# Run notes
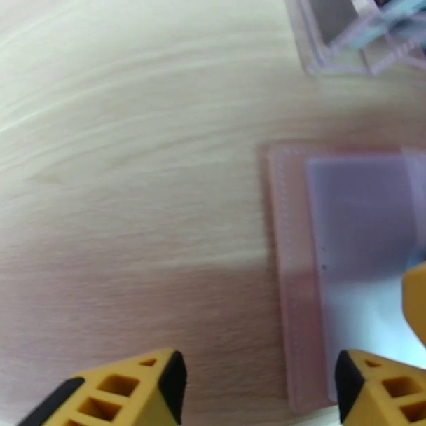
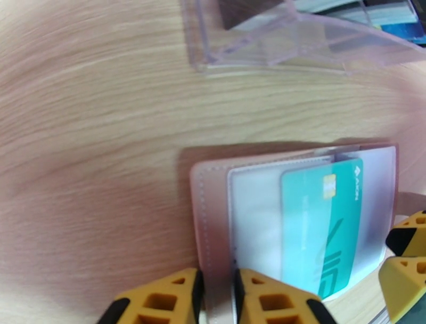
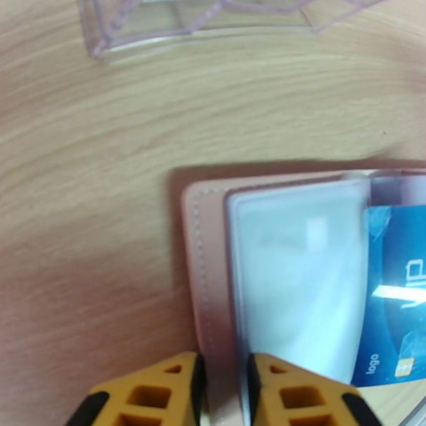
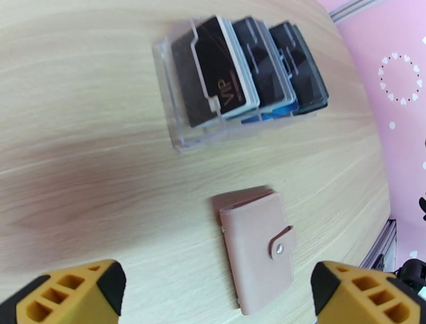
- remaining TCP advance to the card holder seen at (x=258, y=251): 0.072 meters.
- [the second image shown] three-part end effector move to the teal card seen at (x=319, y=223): Right 0.049 meters, up 0.014 meters and forward 0.016 meters.
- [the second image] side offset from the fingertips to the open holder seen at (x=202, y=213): Left 0.007 meters.
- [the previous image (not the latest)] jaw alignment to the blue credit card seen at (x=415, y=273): Right 0.074 meters and up 0.022 meters.
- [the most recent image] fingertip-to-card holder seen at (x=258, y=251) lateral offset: Right 0.037 meters.
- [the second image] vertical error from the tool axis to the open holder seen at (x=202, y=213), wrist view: Up 0.029 meters.
